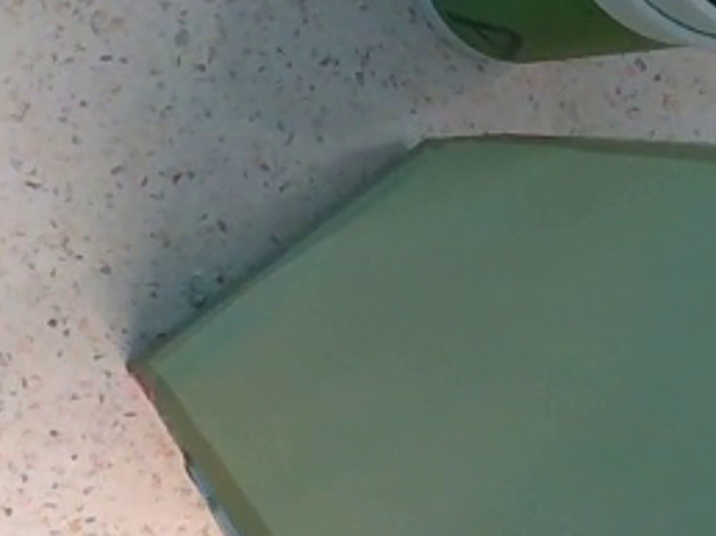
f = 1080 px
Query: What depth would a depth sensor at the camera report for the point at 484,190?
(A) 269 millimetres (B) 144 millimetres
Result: A
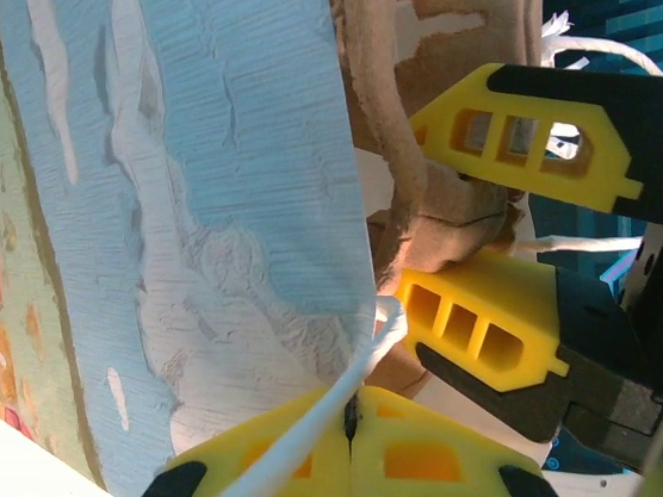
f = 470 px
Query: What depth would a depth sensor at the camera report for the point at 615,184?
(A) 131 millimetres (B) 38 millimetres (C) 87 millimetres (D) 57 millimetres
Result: C
